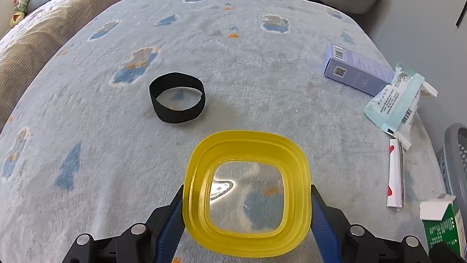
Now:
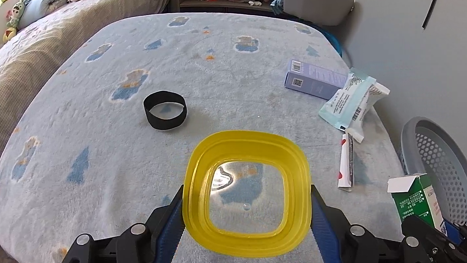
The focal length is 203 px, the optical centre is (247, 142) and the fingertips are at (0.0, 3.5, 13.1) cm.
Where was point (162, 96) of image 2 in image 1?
[174, 79]
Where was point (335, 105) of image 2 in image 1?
[383, 103]
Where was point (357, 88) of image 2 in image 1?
[408, 86]
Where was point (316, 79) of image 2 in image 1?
[362, 69]
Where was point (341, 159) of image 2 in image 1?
[390, 171]
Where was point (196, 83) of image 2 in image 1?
[217, 65]
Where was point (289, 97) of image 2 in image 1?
[329, 88]
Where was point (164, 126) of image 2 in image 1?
[176, 119]
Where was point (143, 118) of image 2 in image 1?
[149, 107]
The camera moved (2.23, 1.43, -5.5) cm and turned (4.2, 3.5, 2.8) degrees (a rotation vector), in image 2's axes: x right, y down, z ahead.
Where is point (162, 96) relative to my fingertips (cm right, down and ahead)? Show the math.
In image 1: (174, 79)
Lens distortion: small
Without the rotation = (174, 79) rotated by (-4.2, -3.5, -2.8) degrees = (159, 98)
Shift in x = 159 - 162 = -3 px, too small to triangulate
Estimated depth ≈ 25.1 cm
Right of the camera ≈ -11.5 cm
Down from the camera ≈ -6.2 cm
From the fingertips = (right, down, depth) - fingertips = (-11.5, -6.2, 25.1) - (0.0, 3.5, 13.1) = (-11.5, -9.7, 12.0) cm
Would closing now pinch that exact spot? no
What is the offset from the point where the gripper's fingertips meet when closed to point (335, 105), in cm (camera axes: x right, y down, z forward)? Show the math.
In image 1: (383, 103)
Lens distortion: too large to triangulate
Estimated depth ≈ 26.8 cm
Right of the camera ≈ 12.5 cm
Down from the camera ≈ -5.4 cm
From the fingertips = (right, down, depth) - fingertips = (12.5, -5.4, 26.8) - (0.0, 3.5, 13.1) = (12.5, -8.9, 13.7) cm
Would closing now pinch that exact spot? no
